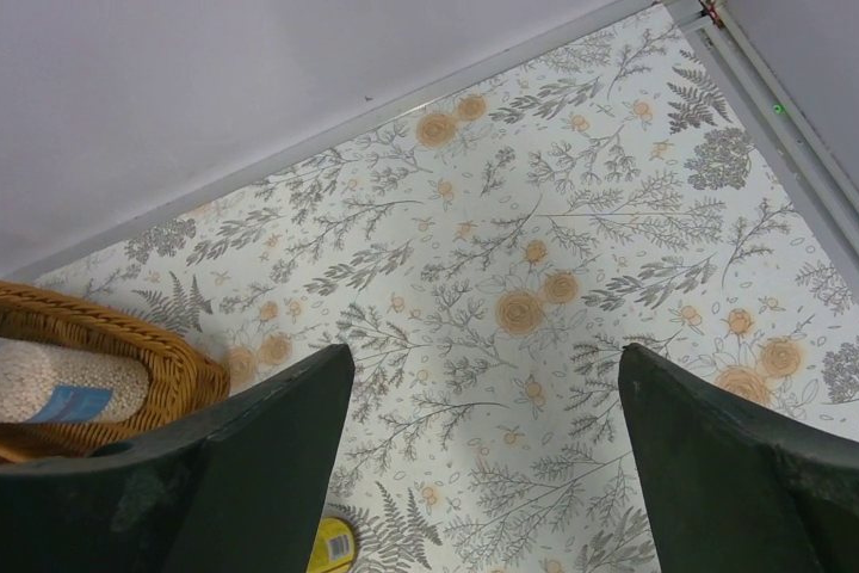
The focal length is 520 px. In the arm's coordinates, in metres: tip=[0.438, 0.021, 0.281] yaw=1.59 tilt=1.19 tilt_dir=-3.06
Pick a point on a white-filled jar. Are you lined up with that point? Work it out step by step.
White-filled jar: at (43, 382)
Spot straight below the gripper: (548, 421)
Error right in the image ~ -0.358 m
Error up in the image ~ 0.026 m
Image right, in the arm's axes = (cos(yaw), sin(yaw)) = (cos(1.59), sin(1.59)) = (-0.019, 1.000)
Image up, in the arm's axes = (-sin(yaw), cos(yaw)) = (-1.000, -0.019)
Move = error right * image right + error up * image up = -0.358 * (-0.019, 1.000) + 0.026 * (-1.000, -0.019) = (-0.019, -0.358) m
New position = tip + move = (0.438, 0.021) + (-0.019, -0.358) = (0.419, -0.337) m
Length of the move = sqrt((-0.019)**2 + (-0.358)**2) = 0.359 m
Lined up (within 0.02 m)? 0.359 >= 0.02, so no
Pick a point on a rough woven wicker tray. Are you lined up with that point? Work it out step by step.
Rough woven wicker tray: at (177, 363)
Spot straight below the gripper: (548, 421)
Error right in the image ~ -0.289 m
Error up in the image ~ 0.046 m
Image right, in the arm's axes = (cos(yaw), sin(yaw)) = (cos(1.59), sin(1.59)) = (-0.019, 1.000)
Image up, in the arm's axes = (-sin(yaw), cos(yaw)) = (-1.000, -0.019)
Move = error right * image right + error up * image up = -0.289 * (-0.019, 1.000) + 0.046 * (-1.000, -0.019) = (-0.041, -0.290) m
New position = tip + move = (0.438, 0.021) + (-0.041, -0.290) = (0.397, -0.269) m
Length of the move = sqrt((-0.041)**2 + (-0.290)**2) = 0.293 m
Lined up (within 0.02 m)? 0.293 >= 0.02, so no
